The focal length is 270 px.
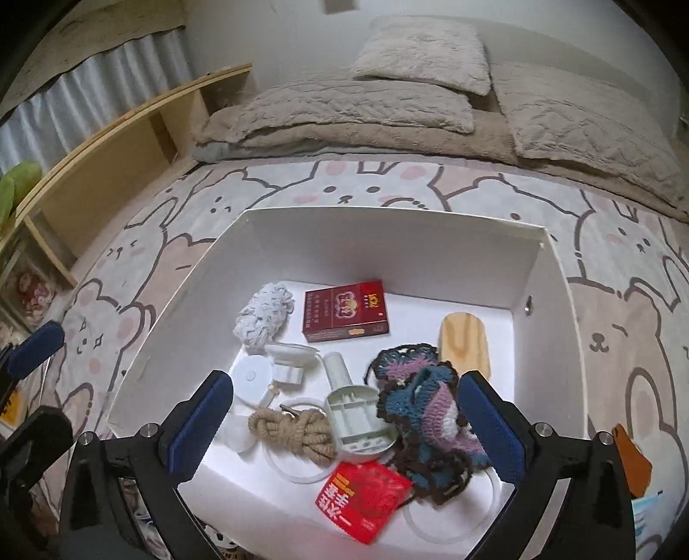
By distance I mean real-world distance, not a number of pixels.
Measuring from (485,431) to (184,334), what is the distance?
0.245 m

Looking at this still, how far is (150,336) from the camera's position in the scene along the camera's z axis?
0.586ft

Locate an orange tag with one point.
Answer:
(632, 456)

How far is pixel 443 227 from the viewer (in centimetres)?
21.4

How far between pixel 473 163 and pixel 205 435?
641 mm

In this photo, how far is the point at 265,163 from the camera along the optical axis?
24.39 inches

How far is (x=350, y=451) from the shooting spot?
0.171 meters

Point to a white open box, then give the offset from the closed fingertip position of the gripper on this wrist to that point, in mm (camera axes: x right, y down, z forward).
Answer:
(387, 242), offset (37, -88, 118)

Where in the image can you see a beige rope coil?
(294, 430)

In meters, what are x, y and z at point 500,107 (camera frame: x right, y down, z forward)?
(0.436, -0.539, 0.520)

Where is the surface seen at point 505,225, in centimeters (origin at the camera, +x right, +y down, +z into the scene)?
(13.3, -5.9, 18.9)

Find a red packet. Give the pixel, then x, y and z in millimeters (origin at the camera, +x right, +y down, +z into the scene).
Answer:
(345, 310), at (-2, 14, 275)

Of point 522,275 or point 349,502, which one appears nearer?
point 349,502

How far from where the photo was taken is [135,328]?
338mm

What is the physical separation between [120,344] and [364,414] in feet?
1.341

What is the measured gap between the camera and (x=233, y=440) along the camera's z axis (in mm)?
200

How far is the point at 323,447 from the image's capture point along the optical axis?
18.4 cm

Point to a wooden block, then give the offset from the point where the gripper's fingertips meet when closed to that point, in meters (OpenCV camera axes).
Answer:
(465,344), offset (0.103, 0.006, 0.085)

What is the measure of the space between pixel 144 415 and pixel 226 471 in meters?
0.096

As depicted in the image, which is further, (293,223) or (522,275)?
(293,223)

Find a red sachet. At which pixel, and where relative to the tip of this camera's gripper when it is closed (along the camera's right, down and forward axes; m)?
(361,502), offset (0.010, 0.119, 0.027)

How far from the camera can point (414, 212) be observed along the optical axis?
214mm

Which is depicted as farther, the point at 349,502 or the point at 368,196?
the point at 368,196
